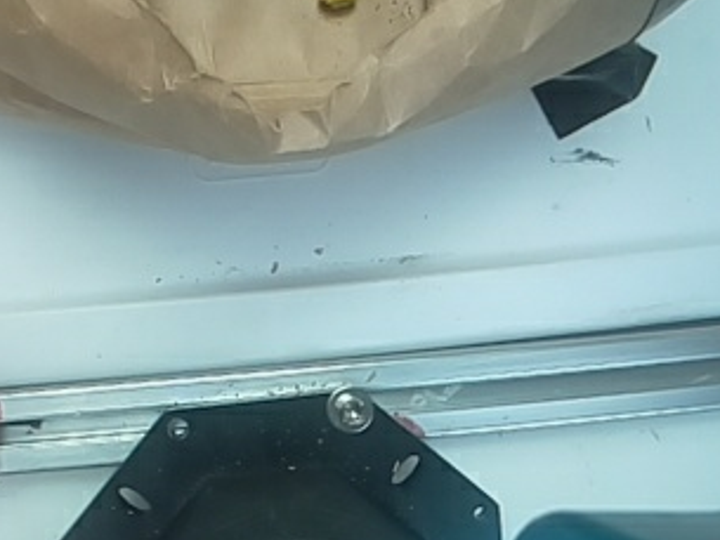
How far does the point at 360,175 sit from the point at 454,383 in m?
0.083

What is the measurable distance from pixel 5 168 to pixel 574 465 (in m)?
0.233

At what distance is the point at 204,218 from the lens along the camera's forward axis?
10.93 inches

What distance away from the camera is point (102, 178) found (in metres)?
0.270

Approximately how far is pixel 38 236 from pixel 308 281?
0.098 m

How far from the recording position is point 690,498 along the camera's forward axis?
1.020 feet

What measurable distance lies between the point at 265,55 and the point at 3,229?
11.3 cm

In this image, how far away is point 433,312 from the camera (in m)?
0.295

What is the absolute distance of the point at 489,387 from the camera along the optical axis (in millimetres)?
296

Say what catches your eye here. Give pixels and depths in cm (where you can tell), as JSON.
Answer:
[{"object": "bag", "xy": [166, 43]}, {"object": "metal rail", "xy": [452, 399], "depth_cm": 29.2}, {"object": "white lid", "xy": [239, 241], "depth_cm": 28.0}]

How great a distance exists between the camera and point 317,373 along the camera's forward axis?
0.281 m

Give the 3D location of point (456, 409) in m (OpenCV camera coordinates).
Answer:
(0.035, 0.050, 0.292)

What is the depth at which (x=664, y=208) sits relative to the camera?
1.053 ft

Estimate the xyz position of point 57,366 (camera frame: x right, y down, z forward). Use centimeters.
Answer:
(-10.4, 3.4, 25.9)

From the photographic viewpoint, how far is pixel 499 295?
0.301 metres
